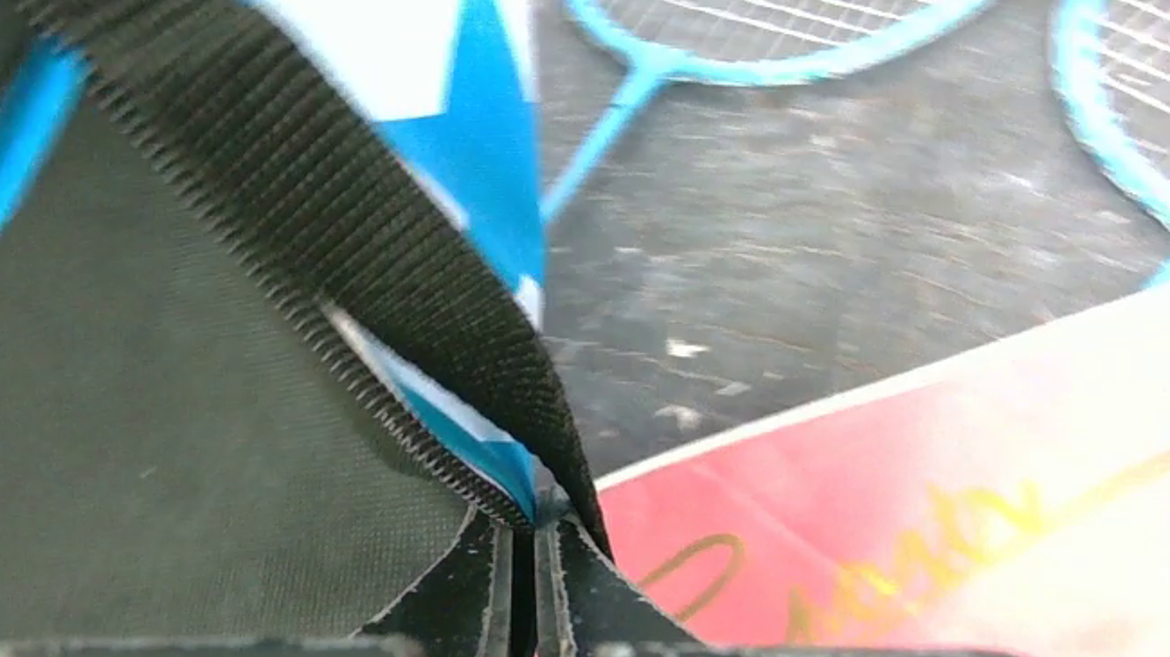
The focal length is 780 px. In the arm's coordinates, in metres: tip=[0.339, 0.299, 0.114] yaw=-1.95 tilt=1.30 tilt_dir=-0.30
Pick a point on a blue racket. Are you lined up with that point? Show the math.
Blue racket: pixel (711, 31)
Where the gripper would land if lowered straight down: (527, 500)
Offset right in the picture: about 0.045 m
Offset up in the picture: about 0.218 m
Picture right, in the arm's axes = (cos(yaw), sin(yaw)) = (cos(-1.95), sin(-1.95)) = (-0.370, -0.929)
Picture up, in the arm's axes = (-sin(yaw), cos(yaw)) = (0.929, -0.370)
Move = offset right * picture right + offset up * picture up = 0.045 * (-0.370, -0.929) + 0.218 * (0.929, -0.370) = (0.186, -0.122) m
Target = tip + move = (0.339, 0.299) + (0.186, -0.122) = (0.525, 0.177) m
Distance to move = sqrt(0.186^2 + (-0.122)^2) = 0.222 m
Lined up (within 0.02 m)? 0.222 >= 0.02, so no
